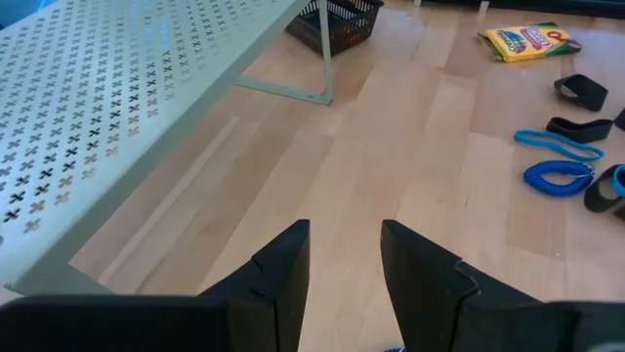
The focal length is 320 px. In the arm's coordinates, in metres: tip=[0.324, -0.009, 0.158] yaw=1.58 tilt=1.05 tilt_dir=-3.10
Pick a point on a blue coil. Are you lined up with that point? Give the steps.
Blue coil: pixel (573, 169)
Going straight down, the gripper lands at: (341, 346)
Gap right in the image ≈ 0.235 m
Gap up in the image ≈ 0.149 m
Image right, in the arm's axes = (cos(yaw), sin(yaw)) = (cos(1.58), sin(1.58)) = (-0.009, 1.000)
Image up, in the arm's axes = (-sin(yaw), cos(yaw)) = (-1.000, -0.009)
Move = gap right * image right + gap up * image up = 0.235 * (-0.009, 1.000) + 0.149 * (-1.000, -0.009) = (-0.151, 0.234) m
Target = tip + move = (0.324, -0.009) + (-0.151, 0.234) = (0.173, 0.225) m
Length of the move = sqrt((-0.151)^2 + 0.234^2) = 0.278 m
Lined up (within 0.02 m)? 0.278 >= 0.02, so no
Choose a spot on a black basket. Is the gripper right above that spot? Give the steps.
Black basket: pixel (356, 20)
Going straight down, the gripper lands at: (341, 346)
Gap right in the image ≈ 0.043 m
Gap up in the image ≈ 0.409 m
Image right, in the arm's axes = (cos(yaw), sin(yaw)) = (cos(1.58), sin(1.58)) = (-0.009, 1.000)
Image up, in the arm's axes = (-sin(yaw), cos(yaw)) = (-1.000, -0.009)
Move = gap right * image right + gap up * image up = 0.043 * (-0.009, 1.000) + 0.409 * (-1.000, -0.009) = (-0.409, 0.039) m
Target = tip + move = (0.324, -0.009) + (-0.409, 0.039) = (-0.085, 0.030) m
Length of the move = sqrt((-0.409)^2 + 0.039^2) = 0.411 m
Lined up (within 0.02 m)? 0.411 >= 0.02, so no
